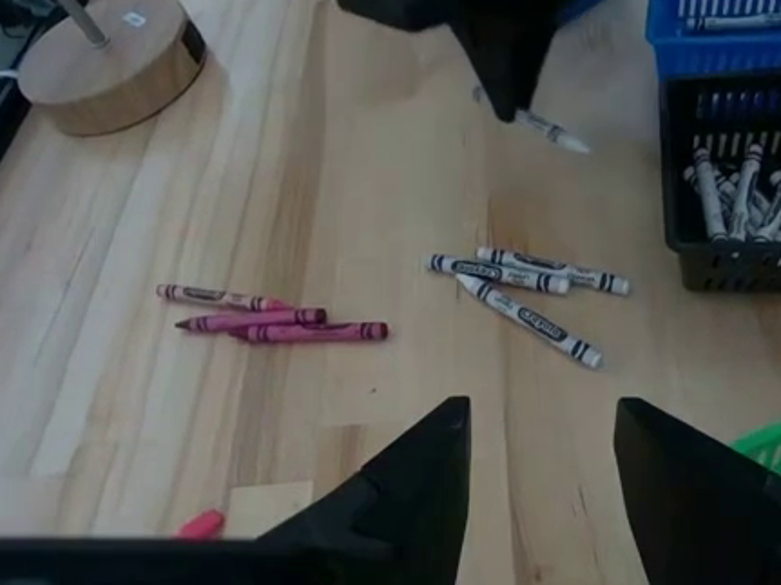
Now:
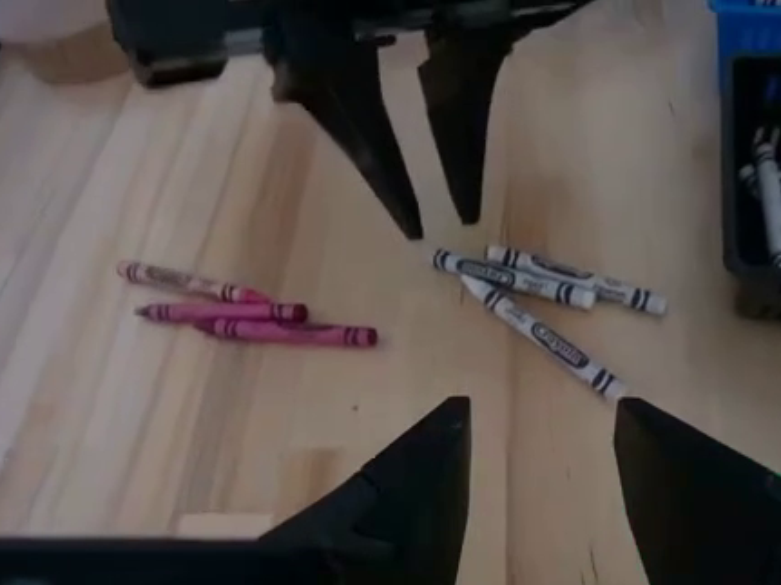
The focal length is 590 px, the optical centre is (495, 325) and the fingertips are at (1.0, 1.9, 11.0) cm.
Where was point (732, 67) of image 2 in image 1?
[668, 88]
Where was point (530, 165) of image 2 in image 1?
[507, 181]
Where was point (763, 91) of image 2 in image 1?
[696, 106]
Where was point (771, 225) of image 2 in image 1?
[708, 213]
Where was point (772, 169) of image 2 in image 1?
[708, 168]
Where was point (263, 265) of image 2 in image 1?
[285, 278]
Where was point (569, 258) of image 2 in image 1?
[546, 252]
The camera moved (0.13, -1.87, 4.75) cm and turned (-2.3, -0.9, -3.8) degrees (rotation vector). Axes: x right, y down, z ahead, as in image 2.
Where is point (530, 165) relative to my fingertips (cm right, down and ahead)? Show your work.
Same point in image 1: (507, 181)
Lens distortion: small
Corrected for the turn = (507, 181) rotated by (2.3, 0.9, 3.8) degrees = (527, 157)
Shift in y = 157 - 165 = -8 px, too small to triangulate
Depth by eye ≈ 29.9 cm
Right of the camera = (x - centre x) × depth / focal length = (530 - 495) × 29.9 / 590 = 1.8 cm
Down from the camera = (y - centre y) × depth / focal length = (165 - 325) × 29.9 / 590 = -8.1 cm
Offset = (right, down, depth) - fingertips = (1.8, -8.1, 29.9) - (1.0, 1.9, 11.0) = (0.8, -10.0, 18.9) cm
Is that point where the fingertips would close? no
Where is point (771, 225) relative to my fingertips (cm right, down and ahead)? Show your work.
Same point in image 1: (708, 213)
Lens distortion: small
Corrected for the turn = (708, 213) rotated by (2.3, 0.9, 3.8) degrees = (728, 202)
Shift in x = 728 - 771 = -43 px
Pixels from centre = 728 - 495 = 233 px
Depth = (focal length × move right - pixels from centre × move ahead) / shift = (590 × 0.13 - 233 × 4.75) / (-43) = (76.7 - 1106.75) / (-43) = -1030.05 / (-43) = 24.0 cm
Right of the camera = (x - centre x) × depth / focal length = (771 - 495) × 24.0 / 590 = 11.2 cm
Down from the camera = (y - centre y) × depth / focal length = (225 - 325) × 24.0 / 590 = -4.1 cm
Offset = (right, down, depth) - fingertips = (11.2, -4.1, 24.0) - (1.0, 1.9, 11.0) = (10.2, -6.0, 13.0) cm
Is that point where the fingertips would close? no
